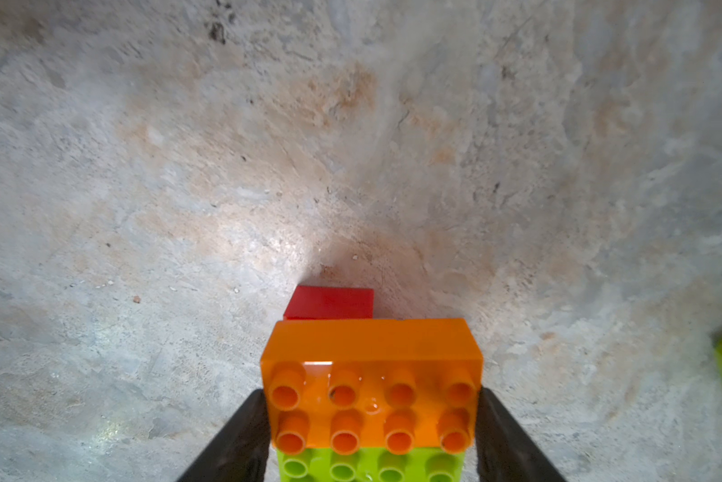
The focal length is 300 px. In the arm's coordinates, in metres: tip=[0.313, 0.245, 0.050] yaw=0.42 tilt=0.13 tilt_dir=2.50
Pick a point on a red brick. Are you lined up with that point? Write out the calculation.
Red brick: pixel (330, 303)
Going straight down, the gripper lands at: (367, 402)
Gap right in the image: about -0.017 m
Gap up in the image: about 0.014 m
Image right, in the arm's axes = (cos(yaw), sin(yaw)) = (cos(0.42), sin(0.42)) = (0.913, 0.408)
Image up, in the arm's axes = (-sin(yaw), cos(yaw)) = (-0.408, 0.913)
Move = gap right * image right + gap up * image up = -0.017 * (0.913, 0.408) + 0.014 * (-0.408, 0.913) = (-0.021, 0.006) m
Goal = tip + move = (0.313, 0.245) + (-0.021, 0.006) = (0.292, 0.251) m
Distance to move = sqrt((-0.021)^2 + 0.006^2) = 0.022 m
Lined up (within 0.02 m)? 0.022 >= 0.02, so no
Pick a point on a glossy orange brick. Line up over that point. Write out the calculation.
Glossy orange brick: pixel (367, 346)
Going straight down, the gripper lands at: (367, 402)
Gap right in the image: about 0.000 m
Gap up in the image: about 0.020 m
Image right, in the arm's axes = (cos(yaw), sin(yaw)) = (cos(0.42), sin(0.42)) = (0.913, 0.408)
Image up, in the arm's axes = (-sin(yaw), cos(yaw)) = (-0.408, 0.913)
Move = gap right * image right + gap up * image up = 0.000 * (0.913, 0.408) + 0.020 * (-0.408, 0.913) = (-0.008, 0.018) m
Goal = tip + move = (0.313, 0.245) + (-0.008, 0.018) = (0.305, 0.263) m
Distance to move = sqrt((-0.008)^2 + 0.018^2) = 0.01970 m
Lined up before the move (within 0.02 m)? 0.01970 < 0.02, so yes
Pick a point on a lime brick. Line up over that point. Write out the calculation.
Lime brick: pixel (367, 467)
Going straight down, the gripper lands at: (367, 402)
Gap right in the image: about 0.001 m
Gap up in the image: about -0.016 m
Image right, in the arm's axes = (cos(yaw), sin(yaw)) = (cos(0.42), sin(0.42)) = (0.913, 0.408)
Image up, in the arm's axes = (-sin(yaw), cos(yaw)) = (-0.408, 0.913)
Move = gap right * image right + gap up * image up = 0.001 * (0.913, 0.408) + (-0.016) * (-0.408, 0.913) = (0.007, -0.014) m
Goal = tip + move = (0.313, 0.245) + (0.007, -0.014) = (0.320, 0.231) m
Distance to move = sqrt(0.007^2 + (-0.014)^2) = 0.016 m
Lined up before the move (within 0.02 m)? 0.016 < 0.02, so yes
